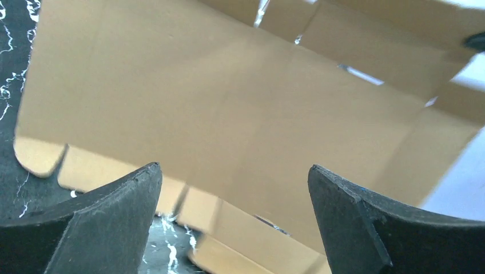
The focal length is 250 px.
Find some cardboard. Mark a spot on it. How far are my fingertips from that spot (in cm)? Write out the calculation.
Where the fingertips would meet: at (234, 168), depth ≈ 14.9 cm
Cardboard: at (174, 87), depth ≈ 34.8 cm
Ahead = object depth − fingertip depth = 34.8 − 14.9 = 19.9 cm
Right of the fingertips ≈ -8.8 cm
Down from the fingertips ≈ -9.1 cm
Total distance = √(ahead² + right² + down²) = √(19.9² + (-8.8)² + (-9.1)²) = 23.6 cm
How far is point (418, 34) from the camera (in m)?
0.258
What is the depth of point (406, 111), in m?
0.321
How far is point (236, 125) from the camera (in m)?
0.365
